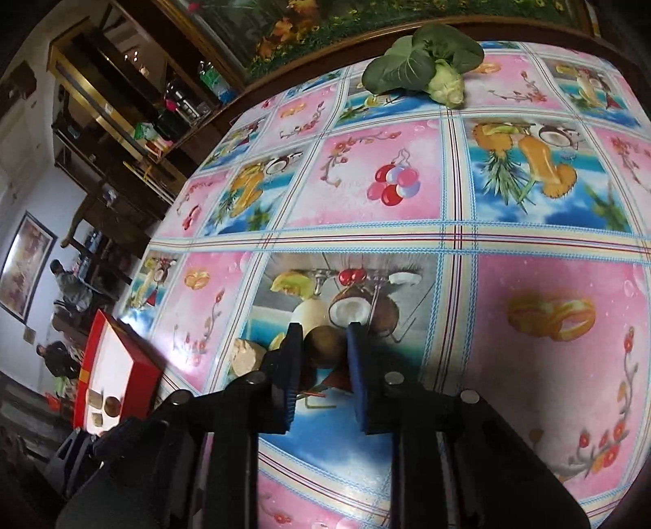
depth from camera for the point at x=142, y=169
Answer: 62.1 in
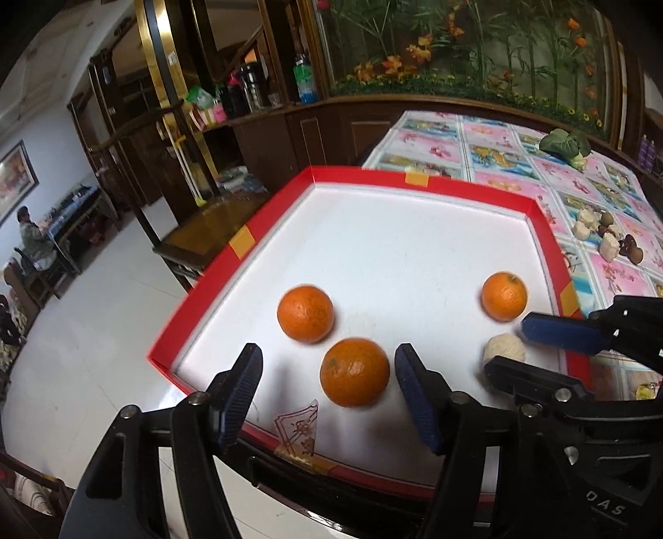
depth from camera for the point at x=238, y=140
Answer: 56.1 in
